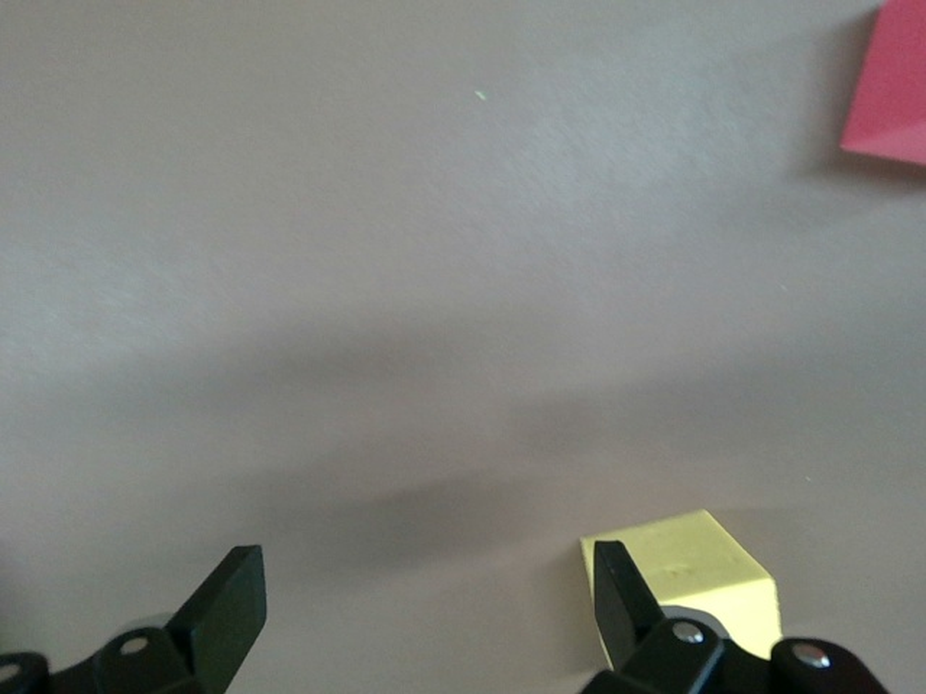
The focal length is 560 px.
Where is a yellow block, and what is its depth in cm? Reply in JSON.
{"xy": [692, 564], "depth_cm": 23.6}
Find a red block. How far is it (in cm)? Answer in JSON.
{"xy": [886, 126], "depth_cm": 21.4}
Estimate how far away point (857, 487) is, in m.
0.27
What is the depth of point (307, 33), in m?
0.23
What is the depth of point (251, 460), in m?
0.26
